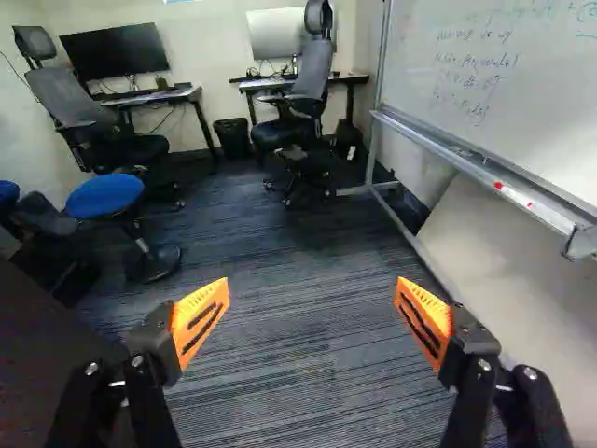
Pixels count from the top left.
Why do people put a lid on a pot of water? A lid traps heat, so the water boils faster.
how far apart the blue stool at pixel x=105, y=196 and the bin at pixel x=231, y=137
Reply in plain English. Straight line: 169.3 cm.
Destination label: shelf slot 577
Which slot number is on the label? Slot 577
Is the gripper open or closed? The gripper is open, with a wide gap between its orange fingers.
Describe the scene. This is an office with dark striped carpet, two desks with monitors against the far wall and black office chairs in front of them. A round blue stool is on the left, and a whiteboard with handwriting stands on the right. Two orange-tipped gripper fingers reach in from the bottom.
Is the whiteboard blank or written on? It is written on, with several lines of handwriting.
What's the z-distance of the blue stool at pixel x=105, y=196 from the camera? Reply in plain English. It's 102.7 cm away.
